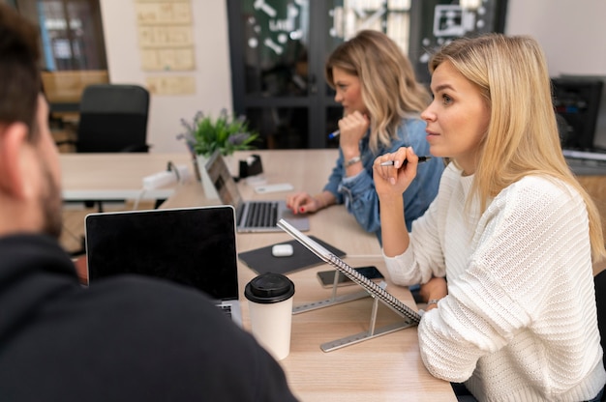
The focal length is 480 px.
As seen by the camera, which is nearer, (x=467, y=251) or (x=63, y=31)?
(x=467, y=251)

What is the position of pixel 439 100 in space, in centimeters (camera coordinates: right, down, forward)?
(31, -23, 109)

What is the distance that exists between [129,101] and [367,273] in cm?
237

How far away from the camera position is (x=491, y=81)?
98 centimetres

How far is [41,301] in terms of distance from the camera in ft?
1.21

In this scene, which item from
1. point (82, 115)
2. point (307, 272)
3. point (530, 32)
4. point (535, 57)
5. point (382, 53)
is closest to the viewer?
point (535, 57)

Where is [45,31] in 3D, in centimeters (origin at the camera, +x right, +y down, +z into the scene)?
(-211, -139, 390)

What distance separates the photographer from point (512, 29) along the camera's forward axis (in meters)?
3.97

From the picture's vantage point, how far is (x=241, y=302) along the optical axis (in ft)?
3.66

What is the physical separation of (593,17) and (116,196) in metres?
3.05

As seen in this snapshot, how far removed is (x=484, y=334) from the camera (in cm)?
86

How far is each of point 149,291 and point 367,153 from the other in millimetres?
1441

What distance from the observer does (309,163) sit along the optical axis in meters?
2.52

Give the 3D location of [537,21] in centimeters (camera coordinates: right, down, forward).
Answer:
(188, -144, 382)

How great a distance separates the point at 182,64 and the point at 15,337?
3874 mm

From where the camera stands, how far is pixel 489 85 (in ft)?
3.24

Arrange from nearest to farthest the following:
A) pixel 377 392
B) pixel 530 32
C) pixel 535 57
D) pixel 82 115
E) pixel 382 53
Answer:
pixel 377 392 < pixel 535 57 < pixel 382 53 < pixel 82 115 < pixel 530 32

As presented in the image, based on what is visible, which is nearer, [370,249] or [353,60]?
[370,249]

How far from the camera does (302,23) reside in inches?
156

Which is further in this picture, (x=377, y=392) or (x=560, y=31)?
(x=560, y=31)

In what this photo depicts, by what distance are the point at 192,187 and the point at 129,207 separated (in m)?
1.61

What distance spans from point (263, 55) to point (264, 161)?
184 cm

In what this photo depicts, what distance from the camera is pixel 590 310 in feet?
3.26
